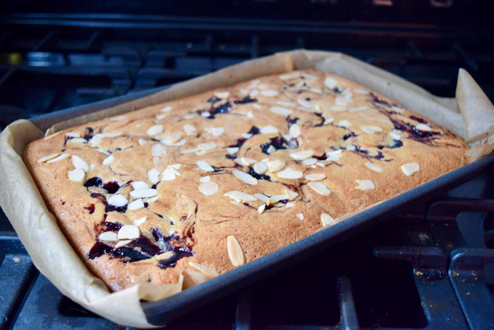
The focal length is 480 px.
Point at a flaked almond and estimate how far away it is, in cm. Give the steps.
Location: (203, 269)
Opposite edges: (188, 262), (219, 275)
Apparent size = √((219 - 188)² + (275 - 262)²) = 34 px
Real size ≈ 1.9 cm
Distance from the camera = focal length × real size / apparent size = 480 × 1.9 / 34 = 26.8 cm
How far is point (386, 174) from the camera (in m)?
0.345
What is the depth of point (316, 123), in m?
0.397
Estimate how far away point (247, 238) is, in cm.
29.4
